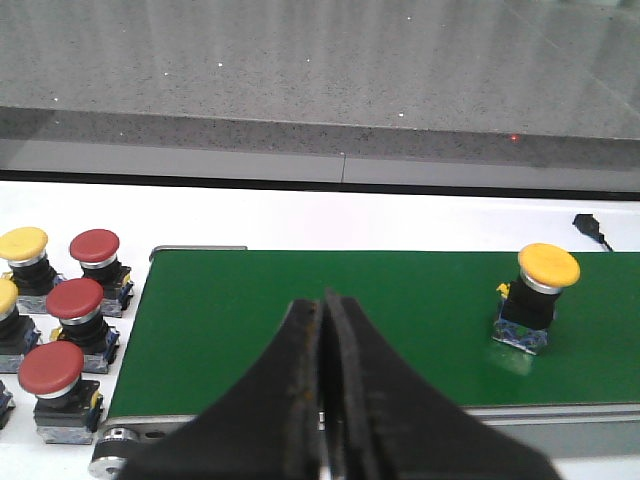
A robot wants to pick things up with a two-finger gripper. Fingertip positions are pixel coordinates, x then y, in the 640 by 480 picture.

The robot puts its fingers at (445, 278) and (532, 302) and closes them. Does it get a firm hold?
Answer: No

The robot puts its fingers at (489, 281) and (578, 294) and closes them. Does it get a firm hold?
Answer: Yes

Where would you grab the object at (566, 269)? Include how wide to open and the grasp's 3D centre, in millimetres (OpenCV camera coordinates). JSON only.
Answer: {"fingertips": [[491, 282], [580, 303]], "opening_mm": 59, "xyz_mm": [149, 52, 342]}

